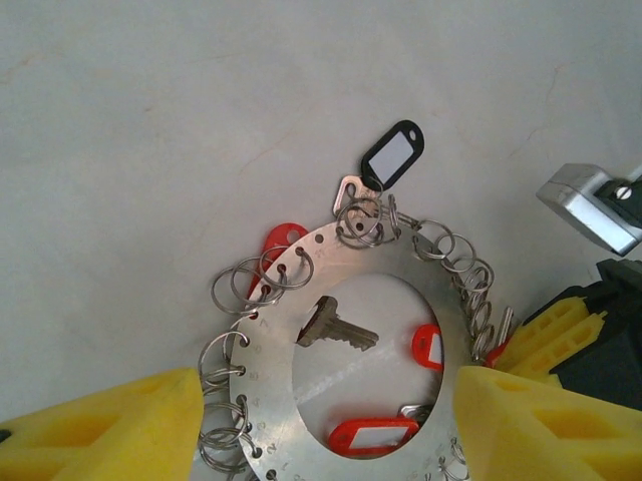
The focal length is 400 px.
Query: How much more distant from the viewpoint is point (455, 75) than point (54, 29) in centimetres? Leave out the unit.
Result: 8
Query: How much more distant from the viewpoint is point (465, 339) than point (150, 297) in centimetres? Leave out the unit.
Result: 6
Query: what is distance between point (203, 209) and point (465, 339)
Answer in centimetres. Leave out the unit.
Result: 15
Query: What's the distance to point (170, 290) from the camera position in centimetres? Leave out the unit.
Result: 16
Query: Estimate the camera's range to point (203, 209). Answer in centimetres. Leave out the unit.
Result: 16
